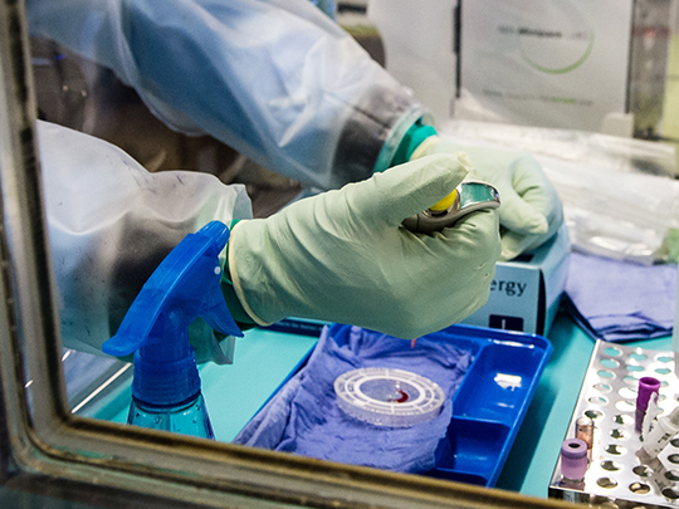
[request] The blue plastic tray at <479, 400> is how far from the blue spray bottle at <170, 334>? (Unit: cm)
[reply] roughly 23.6 cm
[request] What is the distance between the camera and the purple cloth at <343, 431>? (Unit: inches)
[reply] Around 28.6 in.
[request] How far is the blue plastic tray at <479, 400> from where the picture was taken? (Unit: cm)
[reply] 78.8 cm or so.
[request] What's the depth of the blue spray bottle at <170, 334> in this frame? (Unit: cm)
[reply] Somewhere near 63.5 cm.
